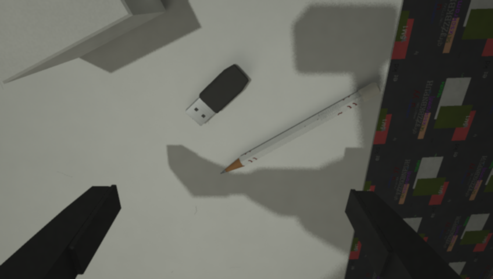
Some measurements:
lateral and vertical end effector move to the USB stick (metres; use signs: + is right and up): (-0.01, 0.03)
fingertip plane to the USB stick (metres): 0.05
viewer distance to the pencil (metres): 0.15
